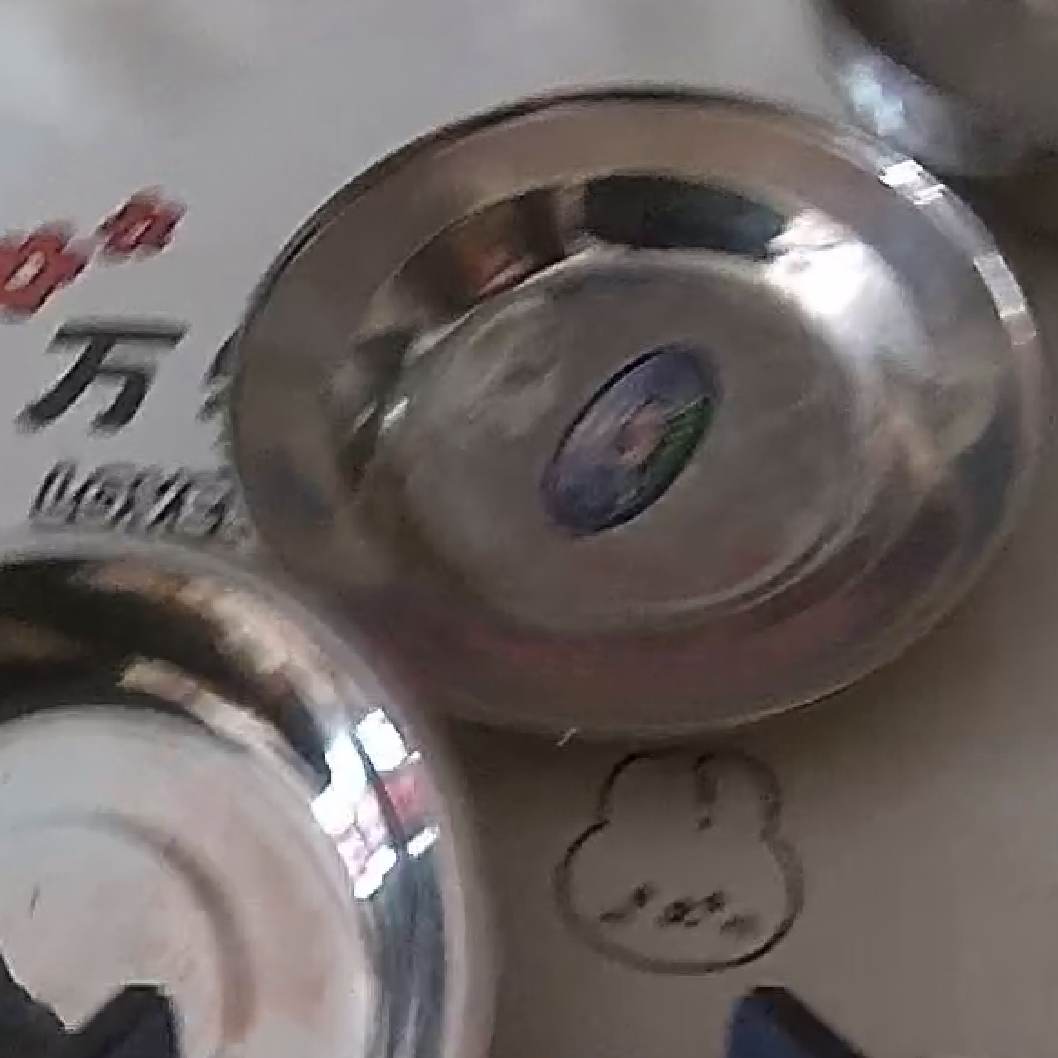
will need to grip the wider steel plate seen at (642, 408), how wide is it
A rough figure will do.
The wider steel plate seen at (642, 408): about 16 cm.

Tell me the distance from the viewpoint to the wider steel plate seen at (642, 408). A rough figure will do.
27 cm, roughly.

